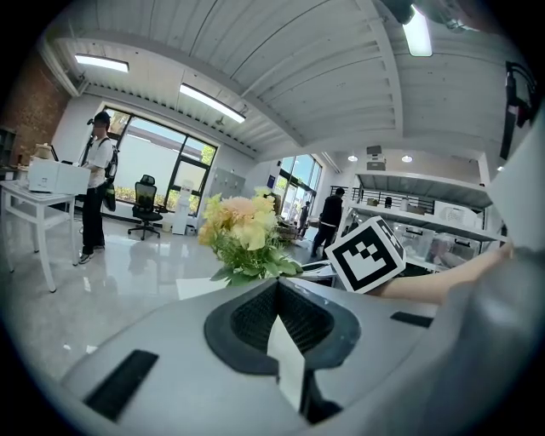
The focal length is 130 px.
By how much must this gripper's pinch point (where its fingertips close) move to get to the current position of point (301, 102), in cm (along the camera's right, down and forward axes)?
(41.2, -182.6, 147.9)

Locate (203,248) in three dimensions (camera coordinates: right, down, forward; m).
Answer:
(-1.474, 0.656, 2.405)

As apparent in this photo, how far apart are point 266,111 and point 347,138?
4.971 feet

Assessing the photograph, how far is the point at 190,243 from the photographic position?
2.418m

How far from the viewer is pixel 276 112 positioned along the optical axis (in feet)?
6.446

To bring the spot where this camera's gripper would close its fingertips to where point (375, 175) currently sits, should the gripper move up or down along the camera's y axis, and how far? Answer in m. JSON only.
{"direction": "up", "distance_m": 0.541}

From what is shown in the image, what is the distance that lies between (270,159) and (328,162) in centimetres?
425.3

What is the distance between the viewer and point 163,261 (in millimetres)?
1469

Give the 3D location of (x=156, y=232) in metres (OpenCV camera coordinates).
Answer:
(-2.404, 0.318, 2.055)

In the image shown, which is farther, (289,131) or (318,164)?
(318,164)

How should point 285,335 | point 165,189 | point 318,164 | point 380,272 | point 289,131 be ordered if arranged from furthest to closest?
point 318,164 → point 165,189 → point 289,131 → point 285,335 → point 380,272

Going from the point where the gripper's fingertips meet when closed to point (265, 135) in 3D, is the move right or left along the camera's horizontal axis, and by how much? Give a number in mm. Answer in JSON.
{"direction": "left", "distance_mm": 243}

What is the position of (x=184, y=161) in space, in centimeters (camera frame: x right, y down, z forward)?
(-245.6, -150.0, 291.6)

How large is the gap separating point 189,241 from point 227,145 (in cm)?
280.6

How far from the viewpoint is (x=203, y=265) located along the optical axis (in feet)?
6.007

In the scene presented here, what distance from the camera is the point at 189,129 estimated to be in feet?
8.377

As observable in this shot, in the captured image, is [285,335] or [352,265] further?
[285,335]

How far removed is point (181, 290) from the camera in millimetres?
336

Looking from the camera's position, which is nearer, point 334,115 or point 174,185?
point 334,115

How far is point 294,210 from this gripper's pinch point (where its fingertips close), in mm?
5775

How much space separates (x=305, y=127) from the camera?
2.186m

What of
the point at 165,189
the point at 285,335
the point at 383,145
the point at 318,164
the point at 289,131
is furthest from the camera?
the point at 318,164

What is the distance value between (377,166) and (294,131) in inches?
69.63

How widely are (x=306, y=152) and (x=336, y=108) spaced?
1215 mm

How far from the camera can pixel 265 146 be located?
344.4cm

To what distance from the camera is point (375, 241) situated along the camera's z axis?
0.110 meters

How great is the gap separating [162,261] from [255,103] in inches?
111.26
